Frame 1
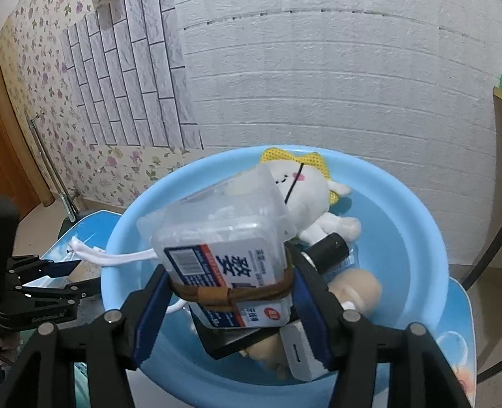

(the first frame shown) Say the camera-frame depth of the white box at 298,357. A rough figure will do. 118mm.
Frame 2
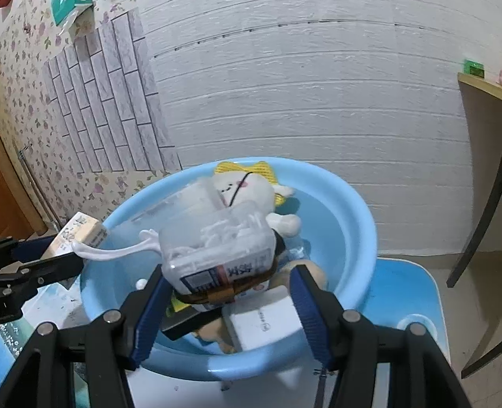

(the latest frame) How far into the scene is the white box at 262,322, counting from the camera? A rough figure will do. 140mm.
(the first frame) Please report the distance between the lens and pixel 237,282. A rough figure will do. 103mm.
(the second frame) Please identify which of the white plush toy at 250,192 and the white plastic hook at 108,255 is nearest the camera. The white plastic hook.
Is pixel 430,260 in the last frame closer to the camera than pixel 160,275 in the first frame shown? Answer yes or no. No.
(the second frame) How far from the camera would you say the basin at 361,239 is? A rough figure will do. 160mm.
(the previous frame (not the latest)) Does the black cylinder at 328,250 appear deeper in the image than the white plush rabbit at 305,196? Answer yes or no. No.
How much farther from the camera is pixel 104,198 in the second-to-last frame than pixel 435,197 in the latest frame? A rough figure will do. 586mm.
